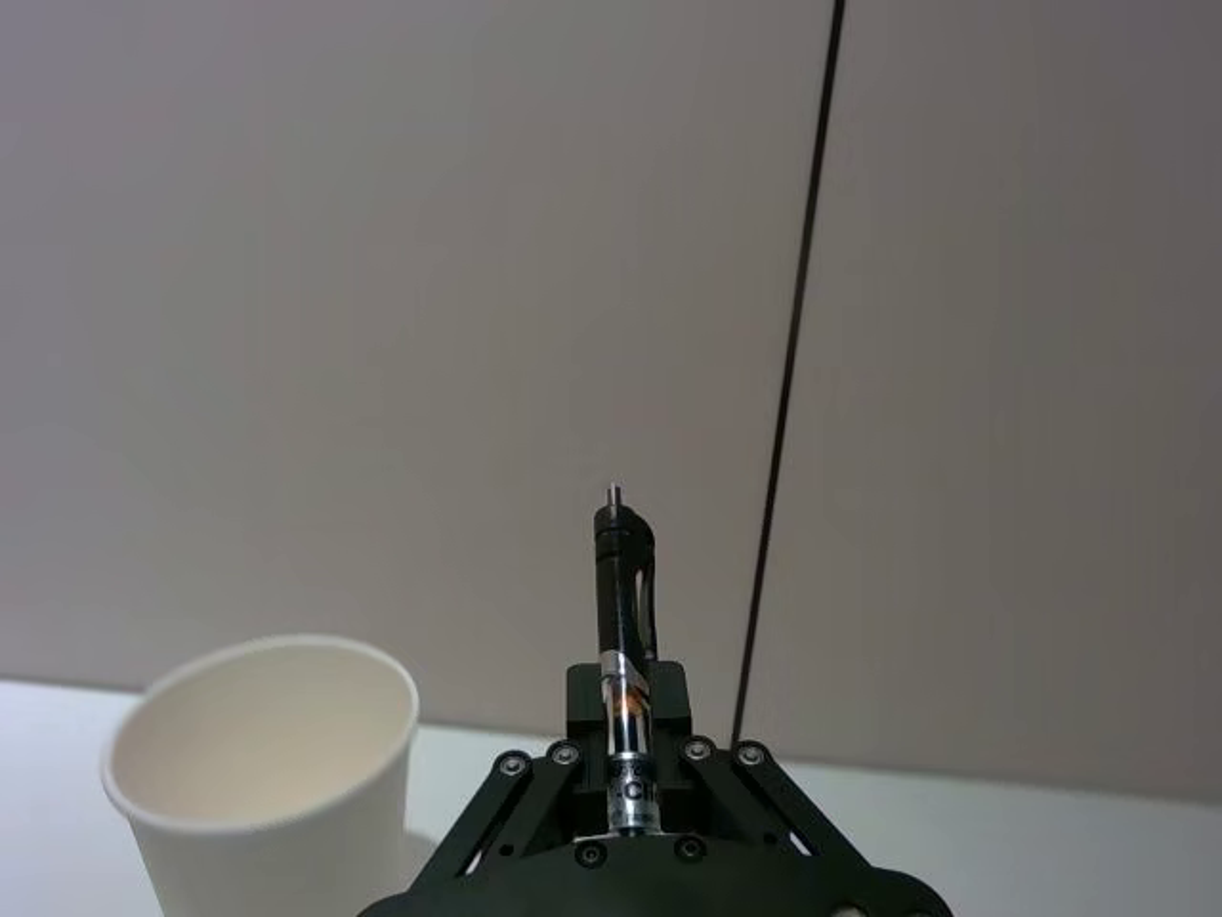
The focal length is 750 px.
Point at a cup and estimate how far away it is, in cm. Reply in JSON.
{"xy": [258, 784], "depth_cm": 26.0}
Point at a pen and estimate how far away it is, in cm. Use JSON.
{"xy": [615, 595], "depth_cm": 17.1}
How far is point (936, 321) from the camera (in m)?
0.291
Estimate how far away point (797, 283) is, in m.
0.293
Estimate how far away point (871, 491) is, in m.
0.320
